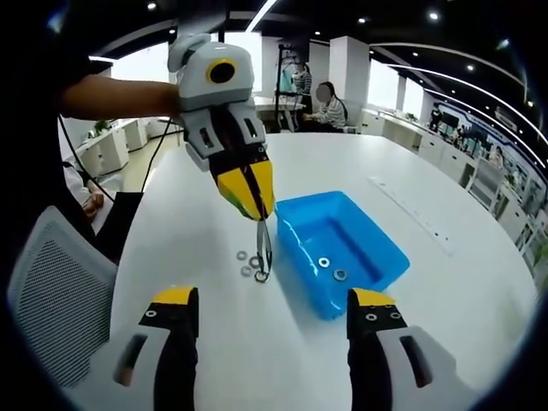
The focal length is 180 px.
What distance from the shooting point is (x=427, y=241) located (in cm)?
26.1

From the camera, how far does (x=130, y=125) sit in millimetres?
2526

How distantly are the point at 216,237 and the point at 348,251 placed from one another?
20.3 cm

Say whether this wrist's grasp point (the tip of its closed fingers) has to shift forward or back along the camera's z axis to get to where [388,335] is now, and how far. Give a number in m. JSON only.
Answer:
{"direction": "back", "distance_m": 0.057}

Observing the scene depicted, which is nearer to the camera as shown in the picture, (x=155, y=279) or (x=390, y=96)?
(x=155, y=279)

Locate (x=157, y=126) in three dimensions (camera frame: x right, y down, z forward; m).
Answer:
(-2.730, -1.943, 3.256)

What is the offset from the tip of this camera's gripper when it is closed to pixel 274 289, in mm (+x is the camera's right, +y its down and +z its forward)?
(-5, 35, 79)

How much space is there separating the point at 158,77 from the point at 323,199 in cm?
436.2

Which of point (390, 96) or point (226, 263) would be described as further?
point (390, 96)

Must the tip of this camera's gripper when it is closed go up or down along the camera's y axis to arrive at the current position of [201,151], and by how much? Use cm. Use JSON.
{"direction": "up", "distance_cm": 11.3}

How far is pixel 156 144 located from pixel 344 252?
4.209 m

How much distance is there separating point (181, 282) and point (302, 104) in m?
2.314

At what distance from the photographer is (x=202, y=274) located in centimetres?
21.4

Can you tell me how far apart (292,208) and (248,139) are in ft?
0.434

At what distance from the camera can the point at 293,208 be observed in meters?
0.266

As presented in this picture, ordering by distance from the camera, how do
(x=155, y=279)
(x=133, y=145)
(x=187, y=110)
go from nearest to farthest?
(x=187, y=110)
(x=155, y=279)
(x=133, y=145)

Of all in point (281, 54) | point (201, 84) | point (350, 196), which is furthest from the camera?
point (281, 54)

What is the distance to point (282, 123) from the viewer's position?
224.0cm

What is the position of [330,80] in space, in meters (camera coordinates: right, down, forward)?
(1.291, -2.990, 3.255)

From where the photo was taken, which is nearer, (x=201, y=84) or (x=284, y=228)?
(x=201, y=84)

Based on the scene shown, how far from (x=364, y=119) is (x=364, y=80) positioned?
1.416 metres

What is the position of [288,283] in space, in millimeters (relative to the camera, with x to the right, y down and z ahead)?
(17, 92, 211)

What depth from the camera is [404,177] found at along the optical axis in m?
0.476

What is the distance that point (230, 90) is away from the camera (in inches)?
5.77

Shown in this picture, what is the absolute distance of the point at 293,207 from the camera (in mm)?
265

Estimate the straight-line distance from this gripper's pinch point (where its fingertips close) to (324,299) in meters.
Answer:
0.063

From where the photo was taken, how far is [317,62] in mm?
3058
